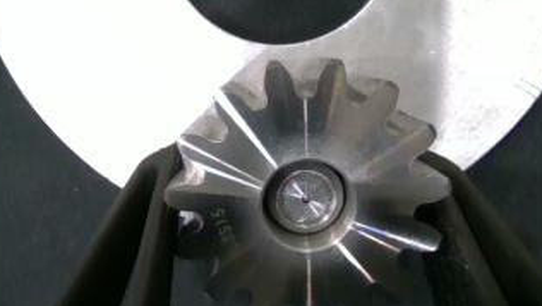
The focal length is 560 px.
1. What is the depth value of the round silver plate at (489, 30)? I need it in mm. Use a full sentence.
The camera sees the round silver plate at (489, 30) at a depth of 129 mm.
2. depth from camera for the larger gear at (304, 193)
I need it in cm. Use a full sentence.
Relative to the camera, the larger gear at (304, 193) sits at a depth of 10.1 cm.
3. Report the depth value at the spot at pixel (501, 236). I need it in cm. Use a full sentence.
The range from the camera to the spot at pixel (501, 236) is 9.3 cm.
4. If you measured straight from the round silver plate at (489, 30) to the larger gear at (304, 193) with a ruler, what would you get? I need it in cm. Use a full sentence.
The round silver plate at (489, 30) and the larger gear at (304, 193) are 6.2 cm apart.
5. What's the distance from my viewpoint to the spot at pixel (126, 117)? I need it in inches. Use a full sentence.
Relative to the camera, the spot at pixel (126, 117) sits at a depth of 5.1 in.
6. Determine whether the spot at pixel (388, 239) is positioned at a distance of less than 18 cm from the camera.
Yes.
